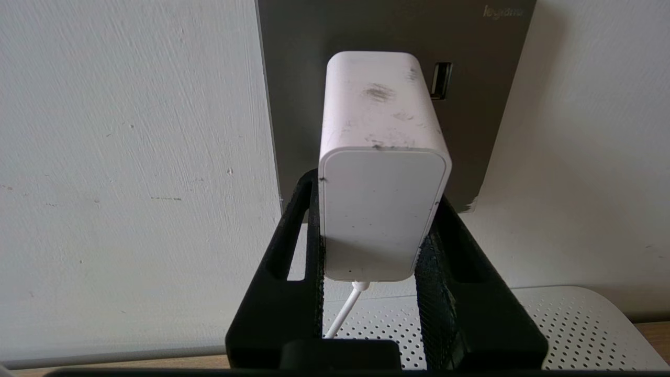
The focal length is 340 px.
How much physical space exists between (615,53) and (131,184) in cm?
20.6

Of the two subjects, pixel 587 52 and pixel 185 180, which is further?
pixel 185 180

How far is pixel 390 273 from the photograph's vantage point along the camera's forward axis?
0.113 meters

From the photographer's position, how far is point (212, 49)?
123 millimetres

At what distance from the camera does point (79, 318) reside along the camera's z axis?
209 mm

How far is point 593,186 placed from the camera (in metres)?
0.161

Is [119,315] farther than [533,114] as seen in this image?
Yes

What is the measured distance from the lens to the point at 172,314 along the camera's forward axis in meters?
0.210

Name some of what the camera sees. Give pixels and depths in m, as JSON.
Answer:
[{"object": "dark grey wall socket", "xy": [293, 78], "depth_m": 0.119}, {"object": "white adapter", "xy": [382, 209], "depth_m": 0.092}]

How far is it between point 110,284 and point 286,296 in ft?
0.547

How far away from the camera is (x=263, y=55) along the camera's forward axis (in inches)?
4.50

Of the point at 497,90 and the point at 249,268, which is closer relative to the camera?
the point at 497,90

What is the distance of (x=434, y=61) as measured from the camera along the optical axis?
4.67 inches

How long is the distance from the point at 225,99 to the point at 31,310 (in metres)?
0.189

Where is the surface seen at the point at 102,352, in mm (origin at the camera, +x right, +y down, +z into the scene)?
(-160, 110, 232)

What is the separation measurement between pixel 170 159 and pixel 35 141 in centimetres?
5.5

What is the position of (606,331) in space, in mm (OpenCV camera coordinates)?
(152, 77, 188)

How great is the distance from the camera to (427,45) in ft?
0.379
